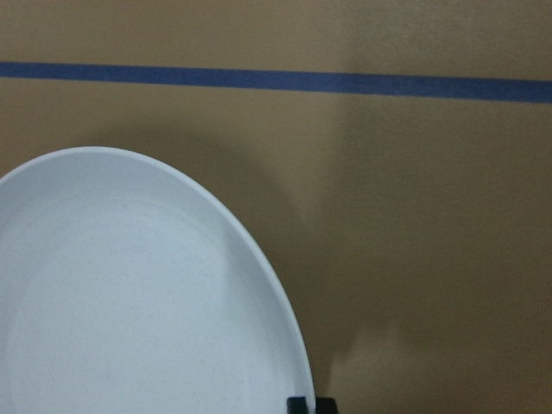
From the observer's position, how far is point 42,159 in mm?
194

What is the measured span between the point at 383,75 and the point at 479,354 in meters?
0.137

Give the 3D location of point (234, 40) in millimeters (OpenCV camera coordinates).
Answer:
(-23, -89, 215)

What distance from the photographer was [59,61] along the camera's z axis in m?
0.242

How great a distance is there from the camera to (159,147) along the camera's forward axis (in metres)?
0.223

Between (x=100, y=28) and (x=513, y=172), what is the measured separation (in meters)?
0.236

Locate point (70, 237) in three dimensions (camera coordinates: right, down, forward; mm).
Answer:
(-109, 17, 210)

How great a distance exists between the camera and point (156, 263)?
200 mm

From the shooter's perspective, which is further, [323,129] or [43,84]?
[43,84]

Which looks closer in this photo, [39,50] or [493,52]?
[493,52]

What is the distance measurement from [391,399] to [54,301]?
18.0 centimetres

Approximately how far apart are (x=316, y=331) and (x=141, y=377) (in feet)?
0.309

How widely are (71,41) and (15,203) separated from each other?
10.4 centimetres

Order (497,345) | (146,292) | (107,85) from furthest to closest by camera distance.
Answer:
(107,85), (146,292), (497,345)

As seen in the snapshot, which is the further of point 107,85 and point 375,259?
point 107,85

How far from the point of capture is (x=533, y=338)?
0.568 ft

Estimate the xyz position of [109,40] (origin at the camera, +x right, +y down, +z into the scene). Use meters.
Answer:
(-0.099, -0.097, 0.234)

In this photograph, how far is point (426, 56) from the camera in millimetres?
190

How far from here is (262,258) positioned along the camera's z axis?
0.176 m

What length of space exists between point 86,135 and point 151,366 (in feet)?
0.447

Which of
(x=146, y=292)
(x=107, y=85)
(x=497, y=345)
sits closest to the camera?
(x=497, y=345)

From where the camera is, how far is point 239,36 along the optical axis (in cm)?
21.4

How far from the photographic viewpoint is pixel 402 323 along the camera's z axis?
185 millimetres
